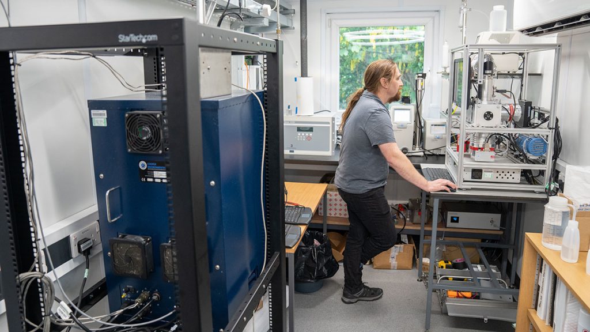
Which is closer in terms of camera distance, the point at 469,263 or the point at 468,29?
the point at 469,263

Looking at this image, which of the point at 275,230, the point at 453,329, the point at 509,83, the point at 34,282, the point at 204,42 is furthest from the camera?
the point at 509,83

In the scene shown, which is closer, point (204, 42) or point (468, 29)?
point (204, 42)

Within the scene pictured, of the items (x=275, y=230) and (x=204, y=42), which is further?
(x=275, y=230)

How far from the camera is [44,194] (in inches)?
55.6

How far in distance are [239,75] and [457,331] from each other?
2219 mm

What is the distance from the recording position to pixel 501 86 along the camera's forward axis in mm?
3182

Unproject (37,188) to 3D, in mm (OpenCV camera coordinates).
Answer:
(-816, 70, 1377)

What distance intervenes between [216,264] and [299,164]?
8.34 feet

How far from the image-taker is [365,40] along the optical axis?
13.2ft

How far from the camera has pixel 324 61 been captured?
4.07 m

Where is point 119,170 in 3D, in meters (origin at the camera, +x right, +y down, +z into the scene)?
(-0.46, 0.01, 1.14)

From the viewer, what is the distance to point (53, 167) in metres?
1.45

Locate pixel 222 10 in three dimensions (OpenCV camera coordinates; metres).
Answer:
(-0.46, -0.97, 2.71)

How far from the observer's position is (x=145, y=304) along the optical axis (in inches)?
47.4

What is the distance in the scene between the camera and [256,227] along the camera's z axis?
1.38 m

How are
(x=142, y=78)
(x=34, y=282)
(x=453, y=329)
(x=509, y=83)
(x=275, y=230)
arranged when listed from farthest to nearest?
1. (x=509, y=83)
2. (x=453, y=329)
3. (x=142, y=78)
4. (x=275, y=230)
5. (x=34, y=282)

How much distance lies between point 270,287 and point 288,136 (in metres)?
1.99

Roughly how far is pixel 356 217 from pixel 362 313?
616mm

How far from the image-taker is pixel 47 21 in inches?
55.5

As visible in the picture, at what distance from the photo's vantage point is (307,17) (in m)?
3.96

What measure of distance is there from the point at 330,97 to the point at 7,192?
11.3 feet

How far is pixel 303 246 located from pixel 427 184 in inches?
35.5
